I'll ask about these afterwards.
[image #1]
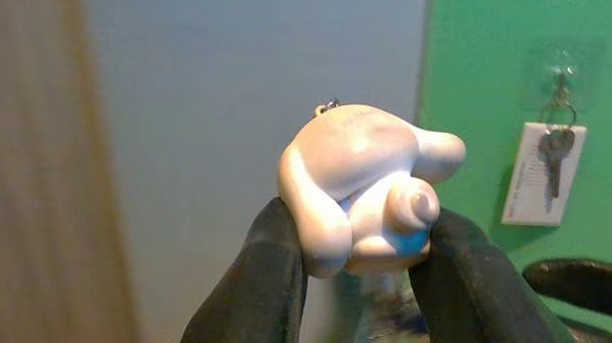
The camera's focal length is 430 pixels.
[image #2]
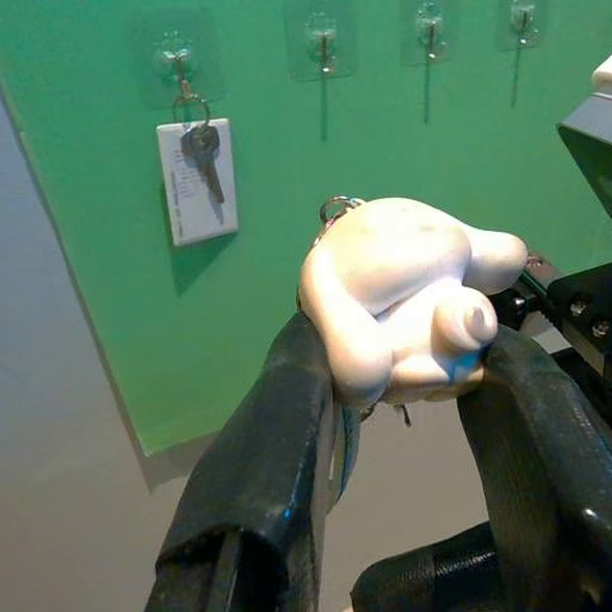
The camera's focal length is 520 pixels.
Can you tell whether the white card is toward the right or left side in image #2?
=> left
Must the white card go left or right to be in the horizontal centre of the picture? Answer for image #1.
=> left
